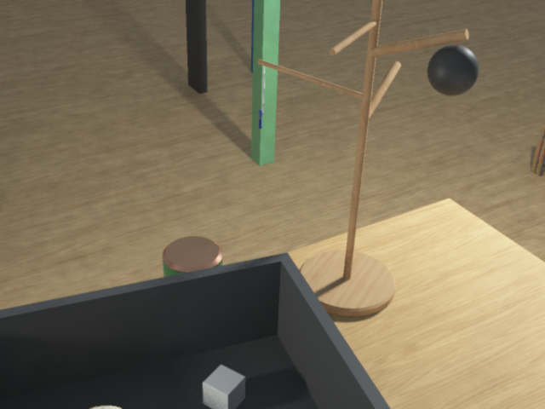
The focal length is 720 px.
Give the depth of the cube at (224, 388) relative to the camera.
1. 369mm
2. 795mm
2. 795mm
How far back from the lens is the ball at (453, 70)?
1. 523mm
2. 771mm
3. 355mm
2. 771mm
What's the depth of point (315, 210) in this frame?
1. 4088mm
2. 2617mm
2. 2617mm
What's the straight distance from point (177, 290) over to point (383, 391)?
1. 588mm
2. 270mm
2. 270mm
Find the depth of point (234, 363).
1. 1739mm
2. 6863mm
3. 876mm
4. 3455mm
3. 876mm
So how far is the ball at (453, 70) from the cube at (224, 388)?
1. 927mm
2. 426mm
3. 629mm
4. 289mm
2. 426mm
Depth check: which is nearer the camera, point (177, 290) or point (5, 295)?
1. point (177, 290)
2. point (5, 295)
1. point (177, 290)
